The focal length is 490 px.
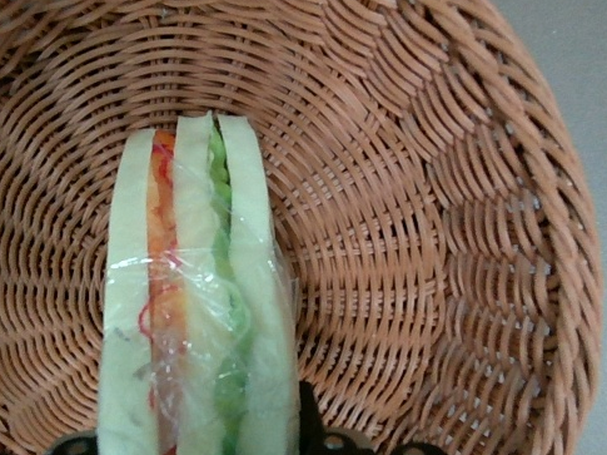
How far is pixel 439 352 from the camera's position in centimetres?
19.1

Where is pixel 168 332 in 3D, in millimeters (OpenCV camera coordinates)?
(-35, 27, 124)

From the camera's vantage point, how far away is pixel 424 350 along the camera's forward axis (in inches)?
7.65

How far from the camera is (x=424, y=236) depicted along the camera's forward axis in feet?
0.61

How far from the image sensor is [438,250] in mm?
188

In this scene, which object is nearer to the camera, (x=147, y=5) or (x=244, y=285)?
(x=244, y=285)

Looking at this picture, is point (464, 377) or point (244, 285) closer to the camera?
point (244, 285)

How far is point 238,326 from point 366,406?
0.09 meters

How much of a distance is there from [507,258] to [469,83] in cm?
6.0

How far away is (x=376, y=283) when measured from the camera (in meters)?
0.20

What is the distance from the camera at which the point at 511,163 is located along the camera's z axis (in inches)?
5.99

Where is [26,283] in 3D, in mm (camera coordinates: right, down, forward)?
(-118, 24, 203)

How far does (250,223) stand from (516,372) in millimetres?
101

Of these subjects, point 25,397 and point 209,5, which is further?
point 25,397

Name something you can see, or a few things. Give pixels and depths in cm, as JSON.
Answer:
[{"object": "round reddish-brown wicker basket", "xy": [446, 153], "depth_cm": 17.2}, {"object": "sandwich", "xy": [195, 331], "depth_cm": 12.5}]

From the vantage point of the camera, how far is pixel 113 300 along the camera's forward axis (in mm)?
125

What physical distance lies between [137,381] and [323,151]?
11.0 centimetres

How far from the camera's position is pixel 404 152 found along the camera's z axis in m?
0.18
